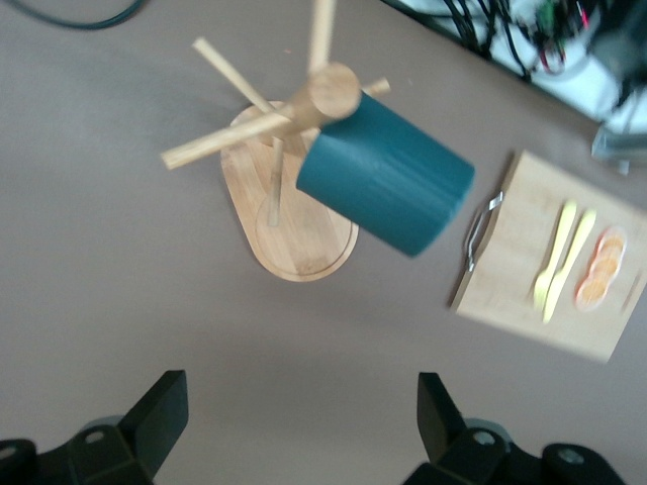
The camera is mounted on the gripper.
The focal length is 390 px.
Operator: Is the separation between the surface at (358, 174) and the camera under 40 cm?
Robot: Yes
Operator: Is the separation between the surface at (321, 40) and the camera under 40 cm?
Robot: Yes
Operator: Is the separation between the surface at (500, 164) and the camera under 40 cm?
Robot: No
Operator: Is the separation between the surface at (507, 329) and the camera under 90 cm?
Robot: Yes
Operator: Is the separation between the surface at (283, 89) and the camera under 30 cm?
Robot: No
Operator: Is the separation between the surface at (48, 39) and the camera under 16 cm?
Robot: No
